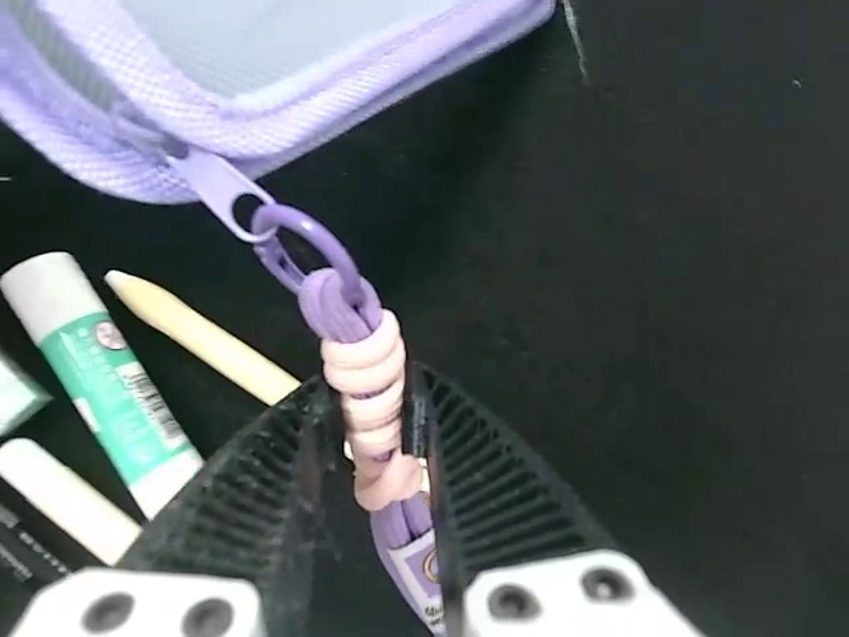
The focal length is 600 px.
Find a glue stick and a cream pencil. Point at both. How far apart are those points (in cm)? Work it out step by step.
Glue stick: pixel (101, 370), depth ~ 16.9 cm
Cream pencil: pixel (200, 339), depth ~ 18.7 cm
Gap in the image plane ~ 2.3 cm
Depth gap = 18.7 - 16.9 = 1.8 cm
Distance = sqrt(gap in the image plane**2 + depth gap**2) = sqrt(2.3**2 + 1.8**2) = 2.9 cm
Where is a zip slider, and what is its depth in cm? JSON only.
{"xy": [211, 187], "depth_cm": 13.7}
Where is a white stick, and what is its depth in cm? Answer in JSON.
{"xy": [65, 498], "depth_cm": 17.3}
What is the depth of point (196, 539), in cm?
8.8
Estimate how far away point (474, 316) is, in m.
0.214
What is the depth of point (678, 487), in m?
0.225
